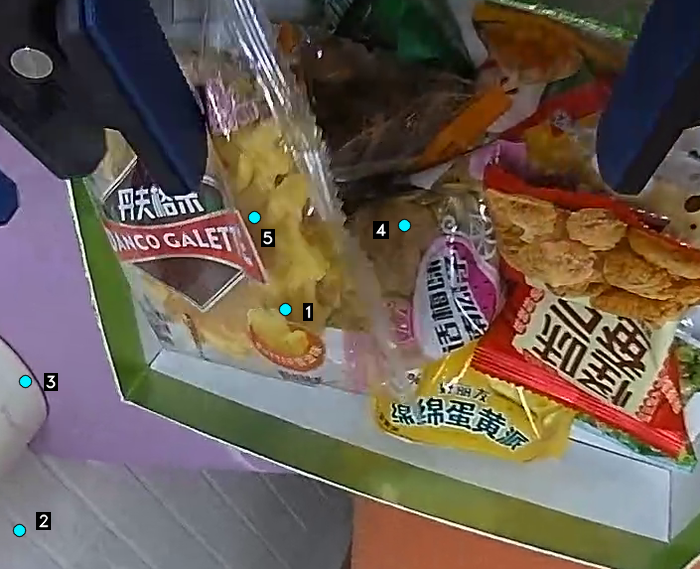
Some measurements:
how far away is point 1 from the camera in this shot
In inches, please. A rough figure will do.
7 in
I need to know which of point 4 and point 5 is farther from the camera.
point 4
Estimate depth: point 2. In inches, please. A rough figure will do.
21 in
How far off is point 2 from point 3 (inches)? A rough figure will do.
8 in
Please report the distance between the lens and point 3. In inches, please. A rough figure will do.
18 in
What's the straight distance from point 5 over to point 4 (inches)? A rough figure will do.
2 in
